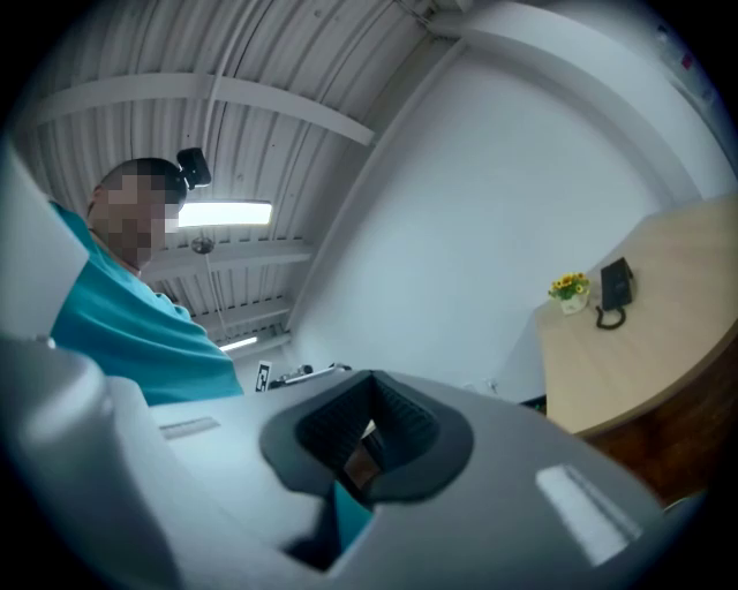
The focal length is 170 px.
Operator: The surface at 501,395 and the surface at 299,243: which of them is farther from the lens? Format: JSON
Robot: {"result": "surface at 299,243"}
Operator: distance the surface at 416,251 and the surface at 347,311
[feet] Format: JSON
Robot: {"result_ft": 3.8}
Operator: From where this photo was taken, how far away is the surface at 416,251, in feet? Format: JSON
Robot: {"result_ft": 4.4}
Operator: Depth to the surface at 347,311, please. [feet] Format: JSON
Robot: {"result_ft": 6.9}
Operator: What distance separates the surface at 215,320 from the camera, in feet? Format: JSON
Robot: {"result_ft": 8.0}
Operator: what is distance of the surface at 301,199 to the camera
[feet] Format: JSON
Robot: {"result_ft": 5.6}
